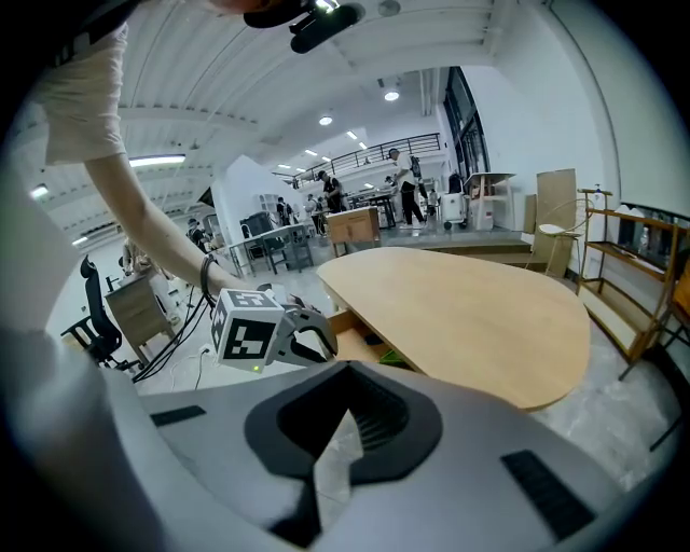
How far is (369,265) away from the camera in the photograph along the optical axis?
2.298ft

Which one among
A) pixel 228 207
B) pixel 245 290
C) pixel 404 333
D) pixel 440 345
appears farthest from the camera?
pixel 228 207

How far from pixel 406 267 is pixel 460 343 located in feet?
1.290

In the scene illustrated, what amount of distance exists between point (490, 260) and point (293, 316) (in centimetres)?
195.4

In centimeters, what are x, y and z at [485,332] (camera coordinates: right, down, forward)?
(23.7, 9.5, 22.6)

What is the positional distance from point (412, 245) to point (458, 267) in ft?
5.706

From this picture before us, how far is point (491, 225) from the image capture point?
6.042 ft

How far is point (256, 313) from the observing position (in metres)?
0.156

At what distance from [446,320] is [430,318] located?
3.2 centimetres

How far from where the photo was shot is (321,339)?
0.266 m

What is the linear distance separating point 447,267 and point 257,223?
159.73 inches

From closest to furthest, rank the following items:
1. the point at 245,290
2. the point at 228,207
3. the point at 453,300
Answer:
the point at 245,290
the point at 453,300
the point at 228,207

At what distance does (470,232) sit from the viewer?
1805 mm

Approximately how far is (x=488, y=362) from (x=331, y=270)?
66.7 cm

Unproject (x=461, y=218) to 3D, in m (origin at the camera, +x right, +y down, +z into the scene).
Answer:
(1.740, -0.914, 2.136)

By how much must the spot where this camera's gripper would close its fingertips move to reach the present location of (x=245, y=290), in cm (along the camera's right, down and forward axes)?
(-12.9, -3.6, 8.8)

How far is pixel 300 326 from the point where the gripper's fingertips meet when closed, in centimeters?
14.2

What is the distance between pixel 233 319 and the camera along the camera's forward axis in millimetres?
141

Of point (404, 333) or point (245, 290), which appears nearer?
point (245, 290)

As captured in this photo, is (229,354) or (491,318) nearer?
(229,354)

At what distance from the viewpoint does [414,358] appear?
0.223m

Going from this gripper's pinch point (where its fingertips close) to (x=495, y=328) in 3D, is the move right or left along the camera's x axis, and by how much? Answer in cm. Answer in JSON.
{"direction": "right", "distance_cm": 26.8}

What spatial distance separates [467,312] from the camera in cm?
28.8

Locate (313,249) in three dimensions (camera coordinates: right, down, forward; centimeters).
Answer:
(-62.4, -50.0, 283.2)

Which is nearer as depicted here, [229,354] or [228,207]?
[229,354]

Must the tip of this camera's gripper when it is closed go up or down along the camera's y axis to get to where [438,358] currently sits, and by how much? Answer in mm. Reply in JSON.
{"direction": "down", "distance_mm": 67}

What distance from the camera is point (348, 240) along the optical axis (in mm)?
2076
